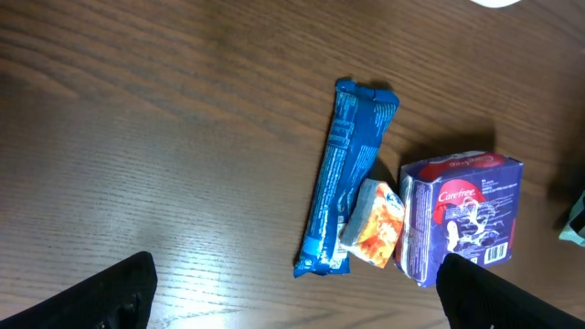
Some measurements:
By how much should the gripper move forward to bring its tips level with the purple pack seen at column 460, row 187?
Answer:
6.7 inches forward.
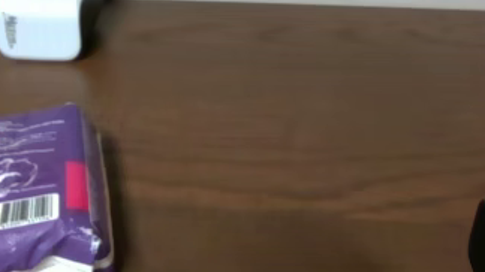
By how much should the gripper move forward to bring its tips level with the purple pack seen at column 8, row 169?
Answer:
5.9 inches forward.
